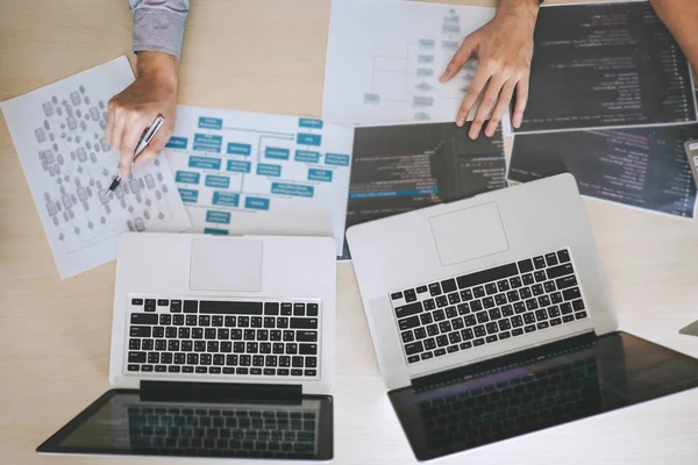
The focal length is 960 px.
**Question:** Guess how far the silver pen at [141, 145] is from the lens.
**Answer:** 138.8cm.

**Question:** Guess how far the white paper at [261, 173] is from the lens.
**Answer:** 142.7cm.

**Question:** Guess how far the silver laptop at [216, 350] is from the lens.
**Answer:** 136.2cm.

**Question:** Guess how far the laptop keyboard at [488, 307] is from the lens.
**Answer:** 137.8cm.

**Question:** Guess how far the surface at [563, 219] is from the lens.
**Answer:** 140.4cm.

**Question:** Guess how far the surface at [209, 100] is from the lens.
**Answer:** 143.4cm.

